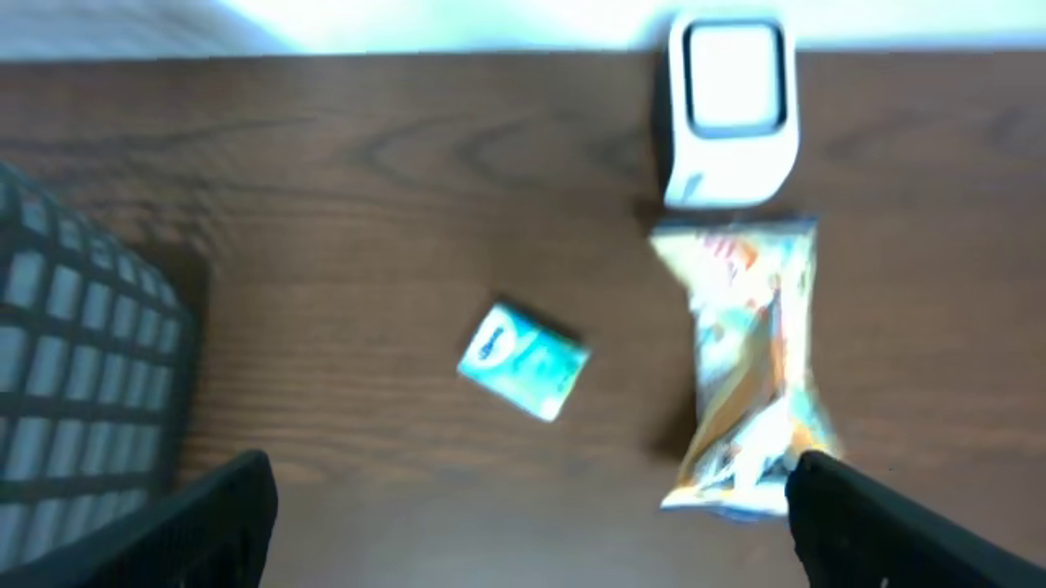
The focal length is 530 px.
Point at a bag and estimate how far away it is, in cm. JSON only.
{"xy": [750, 368], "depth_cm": 32.8}
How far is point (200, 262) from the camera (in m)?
0.405
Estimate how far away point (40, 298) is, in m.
0.232
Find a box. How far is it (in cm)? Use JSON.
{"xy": [522, 360], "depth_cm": 35.3}
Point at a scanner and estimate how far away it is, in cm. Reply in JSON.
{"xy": [731, 106], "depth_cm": 36.1}
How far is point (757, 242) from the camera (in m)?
0.344
